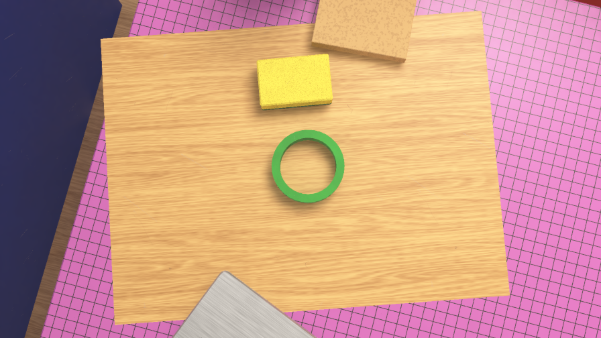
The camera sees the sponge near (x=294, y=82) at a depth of 105.1 centimetres.
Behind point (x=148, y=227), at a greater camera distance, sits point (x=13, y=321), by 59.2 centimetres.
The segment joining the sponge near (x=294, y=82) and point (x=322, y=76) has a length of 3.8 centimetres.
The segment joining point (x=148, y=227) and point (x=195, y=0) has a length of 32.3 centimetres.
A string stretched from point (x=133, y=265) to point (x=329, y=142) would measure 31.3 centimetres.
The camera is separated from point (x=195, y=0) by 109.9 centimetres.
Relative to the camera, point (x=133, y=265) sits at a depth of 106.1 centimetres.
